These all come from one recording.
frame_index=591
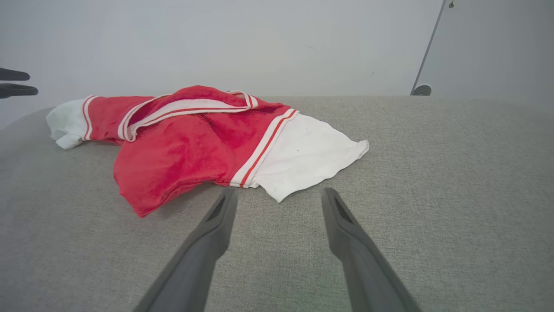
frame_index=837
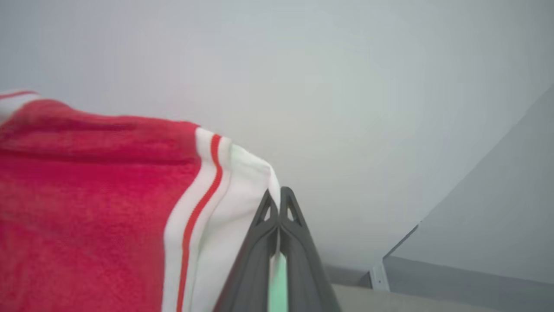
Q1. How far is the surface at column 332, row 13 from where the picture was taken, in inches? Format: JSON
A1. {"value_in": 7.8}

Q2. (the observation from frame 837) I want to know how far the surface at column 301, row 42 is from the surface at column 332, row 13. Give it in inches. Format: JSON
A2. {"value_in": 1.4}

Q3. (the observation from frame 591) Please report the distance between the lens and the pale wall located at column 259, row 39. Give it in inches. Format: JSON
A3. {"value_in": 19.3}

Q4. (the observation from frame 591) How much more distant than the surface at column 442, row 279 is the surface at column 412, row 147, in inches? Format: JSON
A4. {"value_in": 3.9}

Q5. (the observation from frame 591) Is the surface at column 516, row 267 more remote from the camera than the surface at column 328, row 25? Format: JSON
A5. {"value": false}

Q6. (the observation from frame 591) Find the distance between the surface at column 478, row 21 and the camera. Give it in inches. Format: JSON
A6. {"value_in": 17.1}

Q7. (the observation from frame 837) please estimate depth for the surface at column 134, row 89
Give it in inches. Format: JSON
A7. {"value_in": 9.7}

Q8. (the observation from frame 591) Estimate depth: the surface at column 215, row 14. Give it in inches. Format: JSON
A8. {"value_in": 18.2}

